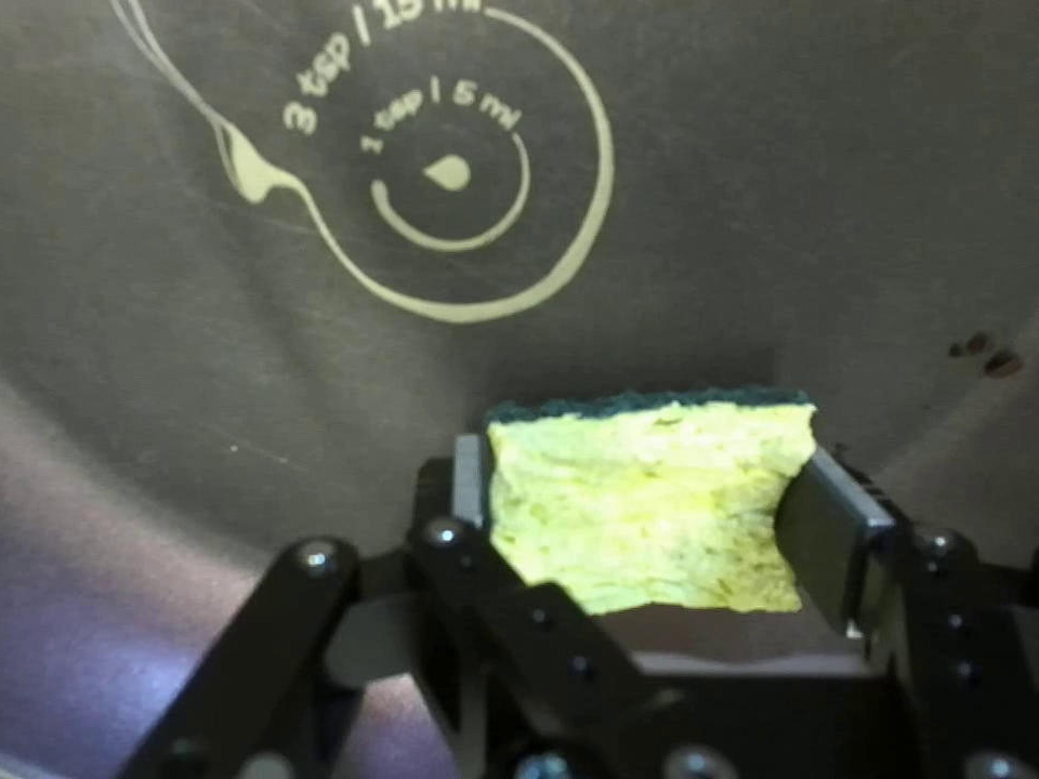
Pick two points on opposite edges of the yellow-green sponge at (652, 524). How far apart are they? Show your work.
Physical size: about 4.4 cm
Endpoints: (650, 396), (654, 604)
Size in pixels = sqrt((654 - 650)^2 + (604 - 396)^2) = 208 px
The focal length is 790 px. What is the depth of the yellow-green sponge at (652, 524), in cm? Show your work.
Distance = focal length * physical size / size in pixels = 790 * 4.4 / 208 = 16.7 cm
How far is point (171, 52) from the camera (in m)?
0.138
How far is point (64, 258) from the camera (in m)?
0.162
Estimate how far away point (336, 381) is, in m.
0.171
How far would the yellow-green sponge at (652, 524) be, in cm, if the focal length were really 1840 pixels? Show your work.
Distance = focal length * physical size / size in pixels = 1840 * 4.4 / 208 = 38.9 cm
